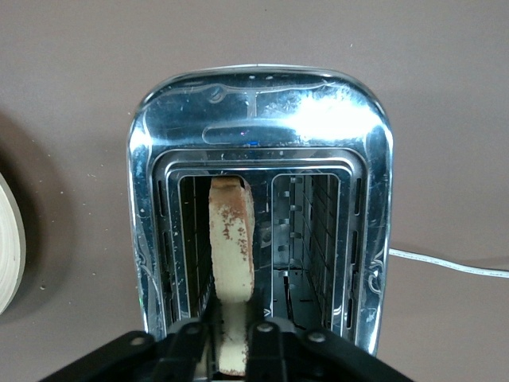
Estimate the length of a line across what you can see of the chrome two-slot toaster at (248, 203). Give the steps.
True size: about 14.7 cm
Opposite edges: (130, 195), (389, 214)
Size in pixels = sqrt((389 - 130)^2 + (214 - 195)^2) = 260 px
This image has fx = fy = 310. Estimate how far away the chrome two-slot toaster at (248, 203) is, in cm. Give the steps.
Distance = focal length * true size / size in pixels = 310 * 14.7 / 260 = 17.5 cm
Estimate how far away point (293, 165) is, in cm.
16.6
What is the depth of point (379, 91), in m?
0.33
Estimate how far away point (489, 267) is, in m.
0.37
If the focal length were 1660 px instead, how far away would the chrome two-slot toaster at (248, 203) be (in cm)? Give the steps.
Distance = focal length * true size / size in pixels = 1660 * 14.7 / 260 = 93.9 cm
